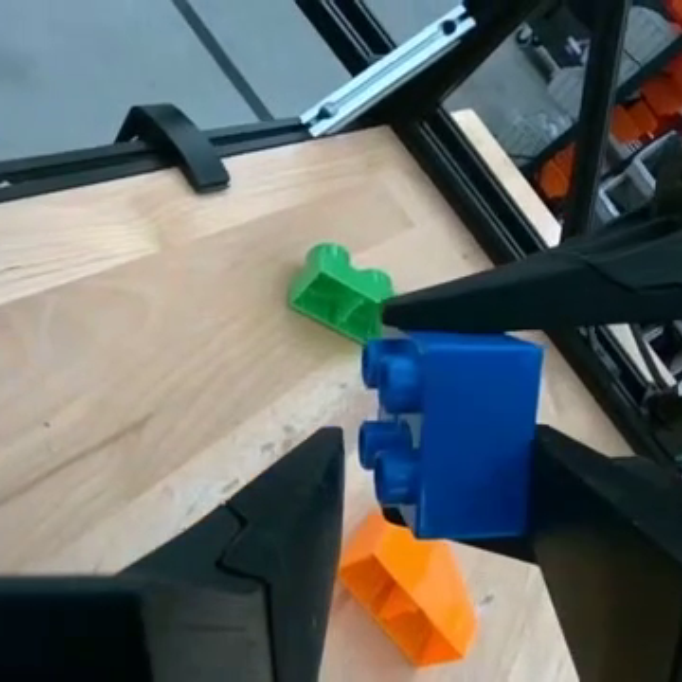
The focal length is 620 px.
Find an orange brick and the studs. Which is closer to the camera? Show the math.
Orange brick: pixel (406, 588), depth ~ 26.4 cm
Studs: pixel (387, 446), depth ~ 10.6 cm
Compare the depths: 10.6 < 26.4
Closer to the camera: studs
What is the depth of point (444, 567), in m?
0.28
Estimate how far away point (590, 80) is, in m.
0.44
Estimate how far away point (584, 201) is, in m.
0.48
